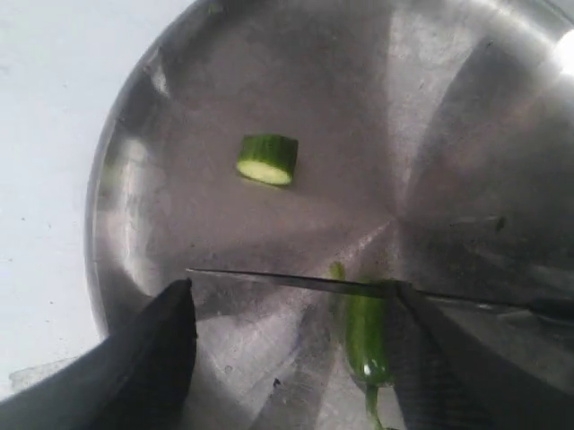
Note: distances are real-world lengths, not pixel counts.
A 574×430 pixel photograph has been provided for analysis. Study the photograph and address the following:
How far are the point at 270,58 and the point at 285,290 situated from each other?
9.6 centimetres

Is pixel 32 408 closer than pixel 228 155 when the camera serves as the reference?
Yes

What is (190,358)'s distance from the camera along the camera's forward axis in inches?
4.45

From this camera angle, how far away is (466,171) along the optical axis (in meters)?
0.18

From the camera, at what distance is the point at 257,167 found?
0.509 ft

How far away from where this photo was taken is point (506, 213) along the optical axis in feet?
0.60

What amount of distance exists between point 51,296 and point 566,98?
0.23m

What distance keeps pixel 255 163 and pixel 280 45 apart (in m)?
0.06

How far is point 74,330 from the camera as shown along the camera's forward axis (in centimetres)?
17.7

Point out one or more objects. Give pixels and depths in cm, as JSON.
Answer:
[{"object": "vegetable", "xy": [364, 333], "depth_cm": 16.0}]

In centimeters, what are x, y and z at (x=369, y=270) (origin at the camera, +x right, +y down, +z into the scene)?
(3.3, 3.0, 17.5)

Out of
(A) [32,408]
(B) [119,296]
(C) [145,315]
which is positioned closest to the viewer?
(A) [32,408]

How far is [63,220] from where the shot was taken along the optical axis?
0.599 feet

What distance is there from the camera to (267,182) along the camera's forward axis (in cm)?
17.1

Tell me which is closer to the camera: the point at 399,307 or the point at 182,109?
the point at 399,307

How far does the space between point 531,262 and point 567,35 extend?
0.09 meters

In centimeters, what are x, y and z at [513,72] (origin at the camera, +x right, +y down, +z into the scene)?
(9.7, -5.2, 18.9)

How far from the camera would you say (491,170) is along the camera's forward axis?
0.608 ft
